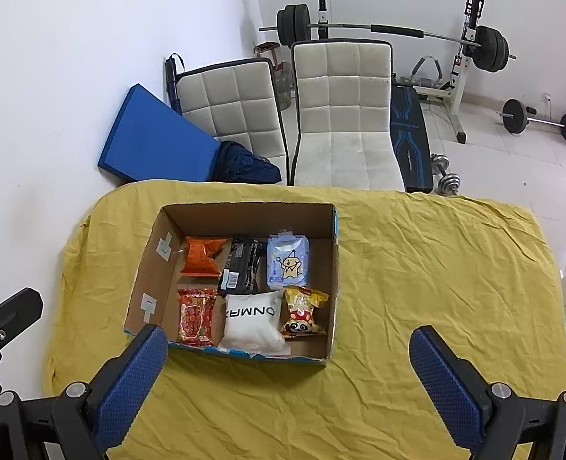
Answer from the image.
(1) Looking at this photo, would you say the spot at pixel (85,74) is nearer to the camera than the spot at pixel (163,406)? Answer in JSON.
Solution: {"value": false}
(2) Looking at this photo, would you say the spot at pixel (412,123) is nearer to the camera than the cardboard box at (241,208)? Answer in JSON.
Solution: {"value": false}
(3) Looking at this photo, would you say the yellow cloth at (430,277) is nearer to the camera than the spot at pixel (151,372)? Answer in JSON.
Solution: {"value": false}
